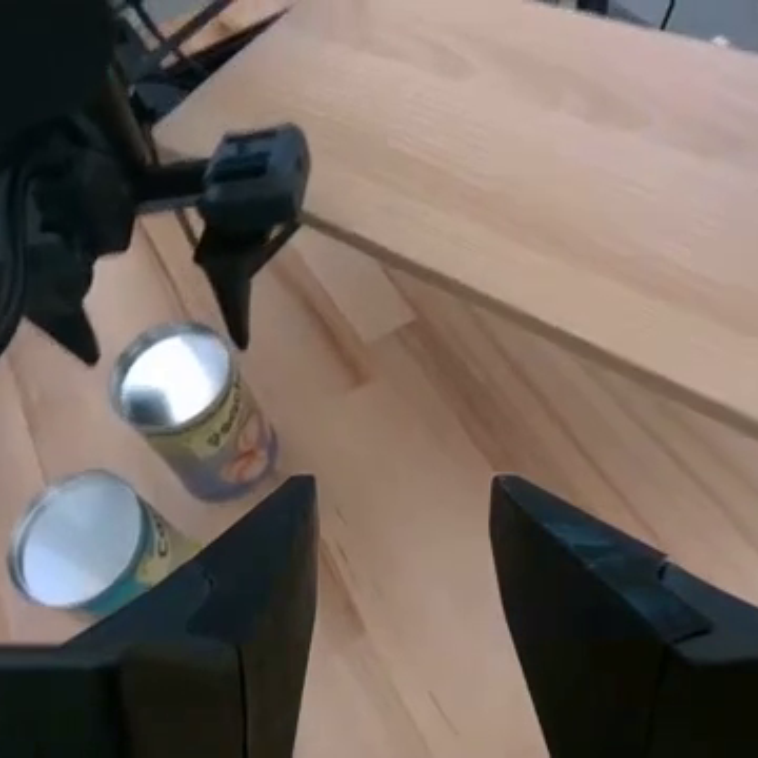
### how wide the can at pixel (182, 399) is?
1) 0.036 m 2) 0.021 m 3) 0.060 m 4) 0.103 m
3

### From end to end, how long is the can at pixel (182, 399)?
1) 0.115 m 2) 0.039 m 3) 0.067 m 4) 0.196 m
1

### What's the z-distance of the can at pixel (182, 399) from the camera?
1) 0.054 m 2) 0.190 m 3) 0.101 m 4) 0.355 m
4

